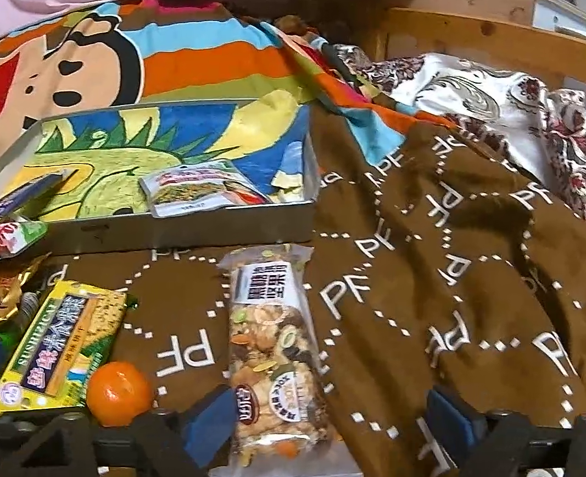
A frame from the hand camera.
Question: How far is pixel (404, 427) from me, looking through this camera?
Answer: 154 mm.

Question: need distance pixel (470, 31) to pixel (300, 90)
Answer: 277 mm.

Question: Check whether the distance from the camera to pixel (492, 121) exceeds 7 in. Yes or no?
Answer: Yes.

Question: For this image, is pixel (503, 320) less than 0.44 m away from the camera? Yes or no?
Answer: Yes.

